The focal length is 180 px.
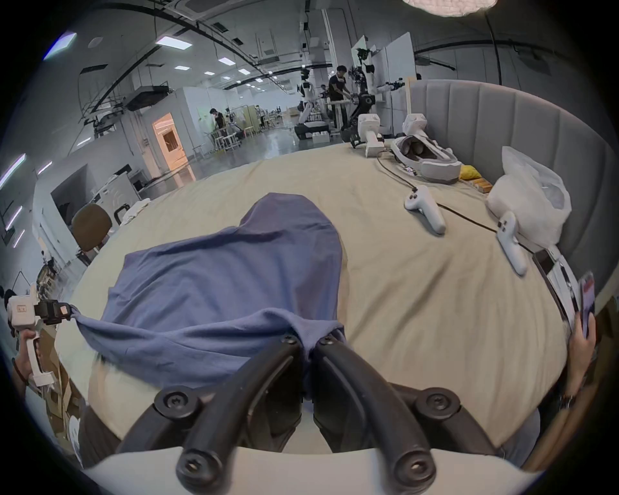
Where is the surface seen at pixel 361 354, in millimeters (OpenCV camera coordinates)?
(60, 124, 184)

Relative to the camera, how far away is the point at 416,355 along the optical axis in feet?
0.547

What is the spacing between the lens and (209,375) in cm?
13.9

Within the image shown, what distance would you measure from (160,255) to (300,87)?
13.044 ft

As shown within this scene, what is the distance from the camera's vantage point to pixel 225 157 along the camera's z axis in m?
4.099

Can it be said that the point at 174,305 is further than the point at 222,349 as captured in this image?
Yes

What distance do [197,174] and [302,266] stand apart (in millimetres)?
4613

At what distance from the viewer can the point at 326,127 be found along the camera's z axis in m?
3.127

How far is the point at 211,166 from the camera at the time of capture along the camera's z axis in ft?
12.318

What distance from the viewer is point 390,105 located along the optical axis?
238.9 cm

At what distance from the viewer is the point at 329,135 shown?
9.505ft

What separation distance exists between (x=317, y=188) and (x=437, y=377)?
0.493 meters

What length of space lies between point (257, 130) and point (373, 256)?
7311mm

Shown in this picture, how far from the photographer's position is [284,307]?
24.1 centimetres

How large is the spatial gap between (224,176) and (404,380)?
98.5cm

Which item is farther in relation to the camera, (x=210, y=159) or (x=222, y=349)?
(x=210, y=159)

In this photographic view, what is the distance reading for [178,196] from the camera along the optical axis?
0.781 metres

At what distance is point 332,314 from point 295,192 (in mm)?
376

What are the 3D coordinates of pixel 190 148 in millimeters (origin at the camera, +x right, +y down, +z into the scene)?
(-4508, -3752, 5316)

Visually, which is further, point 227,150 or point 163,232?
point 227,150

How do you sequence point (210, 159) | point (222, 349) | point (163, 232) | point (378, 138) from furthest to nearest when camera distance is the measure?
1. point (210, 159)
2. point (378, 138)
3. point (163, 232)
4. point (222, 349)

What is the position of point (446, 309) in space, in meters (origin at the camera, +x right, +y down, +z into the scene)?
(0.187, 0.084, 0.196)

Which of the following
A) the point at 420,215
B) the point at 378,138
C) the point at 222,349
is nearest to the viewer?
the point at 222,349
